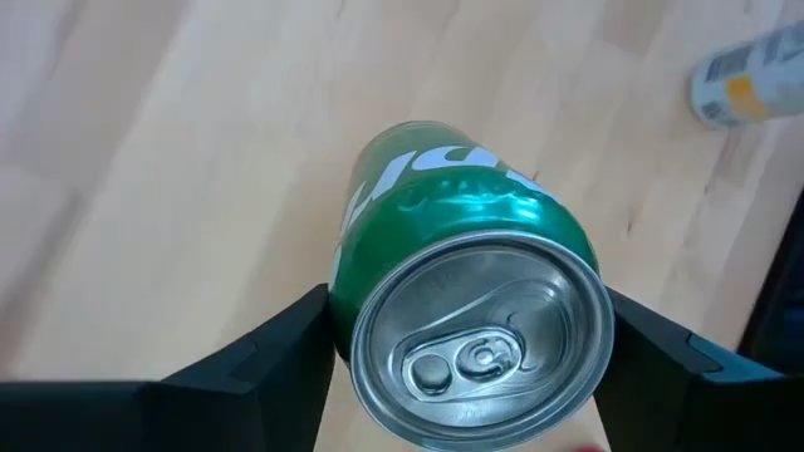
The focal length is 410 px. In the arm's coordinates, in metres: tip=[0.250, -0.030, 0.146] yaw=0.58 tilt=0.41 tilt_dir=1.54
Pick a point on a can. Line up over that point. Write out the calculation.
Can: at (472, 312)
Spot straight below the gripper: (443, 301)
Gap right in the image ~ -0.004 m
Gap up in the image ~ 0.004 m
Image right, in the arm's axes = (cos(yaw), sin(yaw)) = (cos(0.58), sin(0.58)) = (0.836, 0.548)
Image up, in the arm's axes = (-sin(yaw), cos(yaw)) = (-0.548, 0.836)
Move = gap right * image right + gap up * image up = -0.004 * (0.836, 0.548) + 0.004 * (-0.548, 0.836) = (-0.006, 0.001) m
Goal = tip + move = (0.250, -0.030) + (-0.006, 0.001) = (0.244, -0.029) m
Length of the move = sqrt((-0.006)**2 + 0.001**2) = 0.006 m
Lined up before moving (within 0.02 m)? 0.006 < 0.02, so yes
